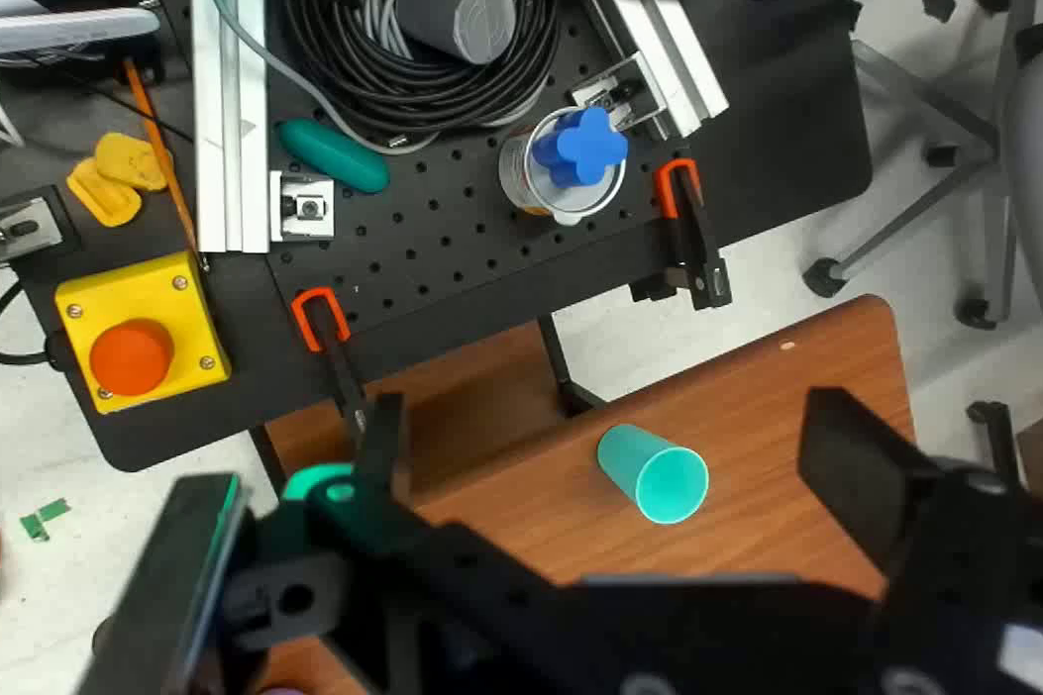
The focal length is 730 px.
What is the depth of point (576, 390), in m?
1.237
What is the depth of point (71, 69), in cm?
43.7
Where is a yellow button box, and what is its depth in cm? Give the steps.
Location: (141, 329)
Edge pixels: (74, 351), (208, 313)
Size in the image = √((208 - 74)² + (351 - 313)²) = 139 px
True size ≈ 8.0 cm
Depth = focal length · true size / size in the image = 730 · 8.0 / 139 = 42.0 cm
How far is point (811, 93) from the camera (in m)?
0.558
